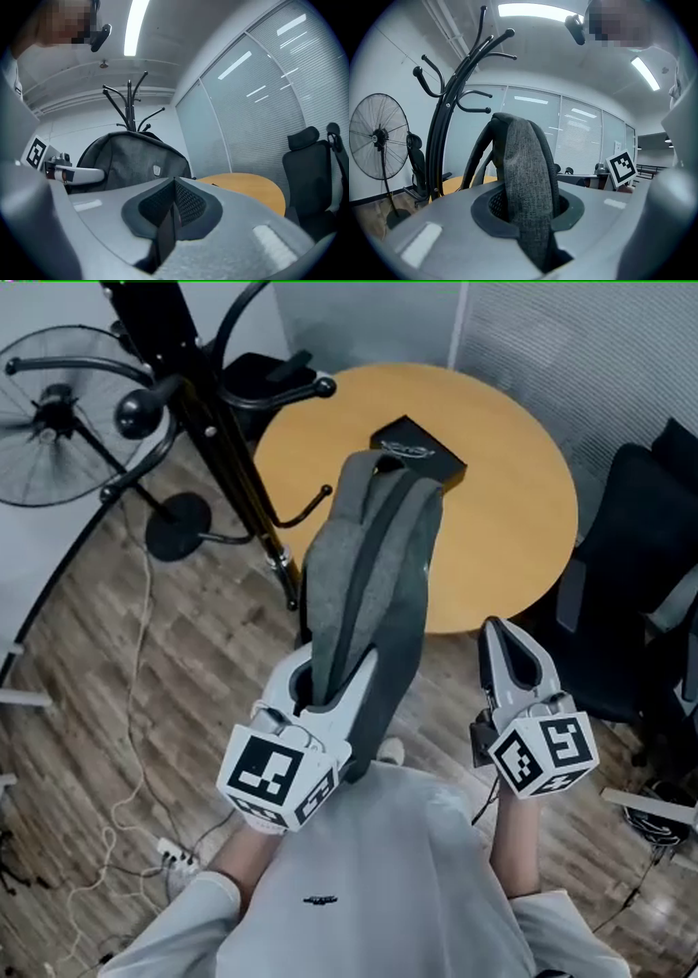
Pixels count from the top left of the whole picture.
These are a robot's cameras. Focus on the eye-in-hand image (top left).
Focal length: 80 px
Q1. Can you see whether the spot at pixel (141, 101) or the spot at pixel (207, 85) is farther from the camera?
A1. The spot at pixel (141, 101)

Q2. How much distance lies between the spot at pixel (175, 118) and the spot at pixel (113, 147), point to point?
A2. 218 centimetres

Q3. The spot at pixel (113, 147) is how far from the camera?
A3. 15 centimetres

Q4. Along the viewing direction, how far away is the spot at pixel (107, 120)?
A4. 172 centimetres

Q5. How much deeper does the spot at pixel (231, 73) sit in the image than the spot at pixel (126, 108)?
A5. 40 centimetres

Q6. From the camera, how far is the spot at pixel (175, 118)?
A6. 226 centimetres

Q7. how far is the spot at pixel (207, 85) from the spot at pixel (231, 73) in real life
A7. 45 centimetres

